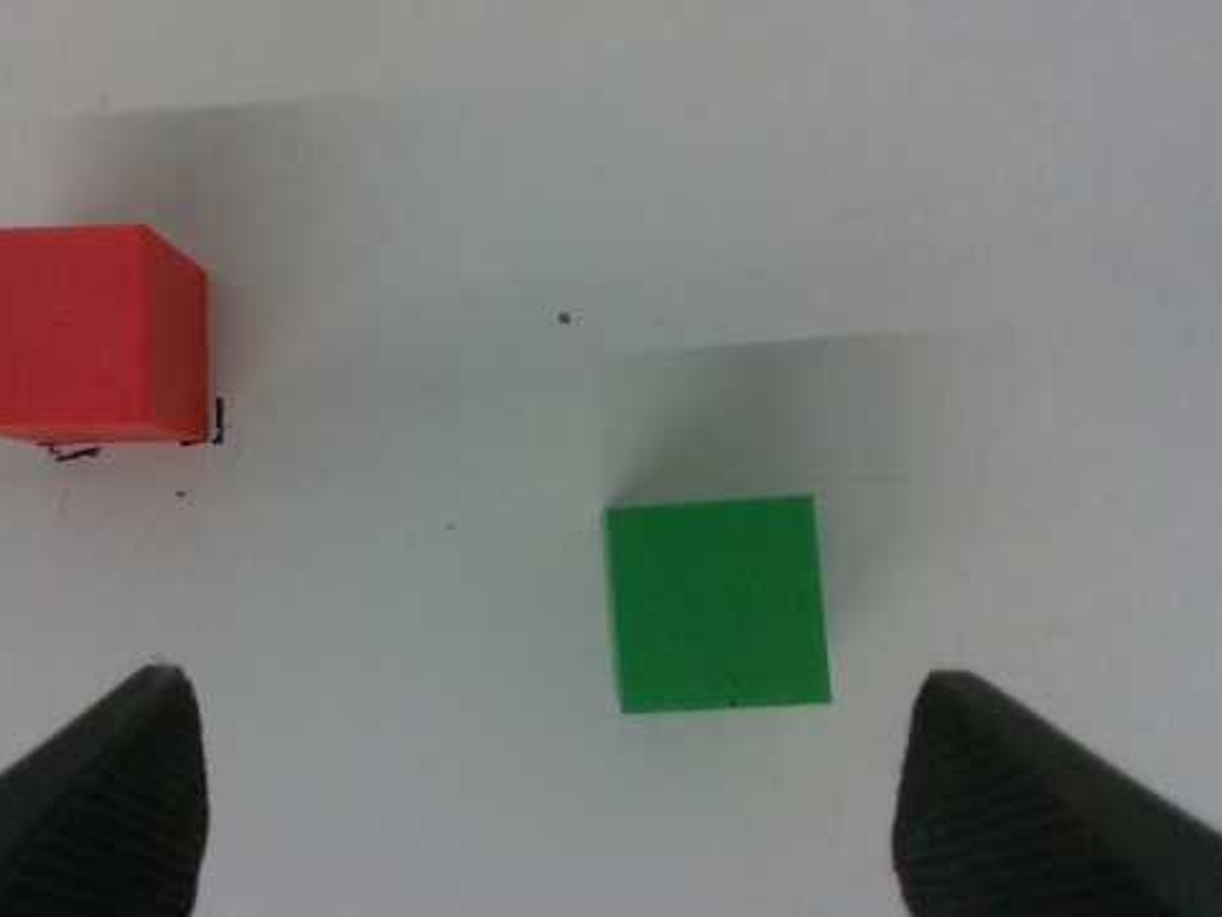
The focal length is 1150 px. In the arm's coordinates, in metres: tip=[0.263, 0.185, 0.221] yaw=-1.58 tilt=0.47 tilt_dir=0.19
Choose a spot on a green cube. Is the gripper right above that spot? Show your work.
Green cube: at (716, 604)
Spot straight below the gripper: (579, 649)
Error right in the picture: about 0.033 m
Error up in the picture: about 0.013 m
Picture right, in the arm's axes = (cos(yaw), sin(yaw)) = (cos(-1.58), sin(-1.58)) = (-0.009, -1.000)
Picture up, in the arm's axes = (-sin(yaw), cos(yaw)) = (1.000, -0.009)
Move = error right * picture right + error up * picture up = 0.033 * (-0.009, -1.000) + 0.013 * (1.000, -0.009) = (0.013, -0.033) m
New position = tip + move = (0.263, 0.185) + (0.013, -0.033) = (0.276, 0.152) m
Length of the move = sqrt(0.013^2 + (-0.033)^2) = 0.035 m
Lined up (within 0.02 m)? 0.035 >= 0.02, so no
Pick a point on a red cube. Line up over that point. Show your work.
Red cube: at (77, 327)
Spot straight below the gripper: (579, 649)
Error right in the picture: about -0.115 m
Error up in the picture: about 0.076 m
Picture right, in the arm's axes = (cos(yaw), sin(yaw)) = (cos(-1.58), sin(-1.58)) = (-0.009, -1.000)
Picture up, in the arm's axes = (-sin(yaw), cos(yaw)) = (1.000, -0.009)
Move = error right * picture right + error up * picture up = -0.115 * (-0.009, -1.000) + 0.076 * (1.000, -0.009) = (0.077, 0.114) m
New position = tip + move = (0.263, 0.185) + (0.077, 0.114) = (0.340, 0.299) m
Length of the move = sqrt(0.077^2 + 0.114^2) = 0.138 m
Lined up already (within 0.02 m)? 0.138 >= 0.02, so no
